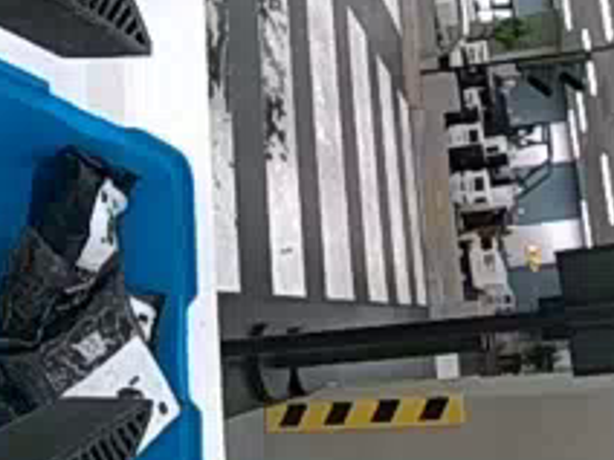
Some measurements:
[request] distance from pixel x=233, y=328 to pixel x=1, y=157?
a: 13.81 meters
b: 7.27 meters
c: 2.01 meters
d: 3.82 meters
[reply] c
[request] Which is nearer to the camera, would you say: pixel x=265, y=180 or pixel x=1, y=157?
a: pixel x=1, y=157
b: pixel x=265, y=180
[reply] a
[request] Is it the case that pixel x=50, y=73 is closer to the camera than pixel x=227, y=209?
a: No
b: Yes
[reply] b
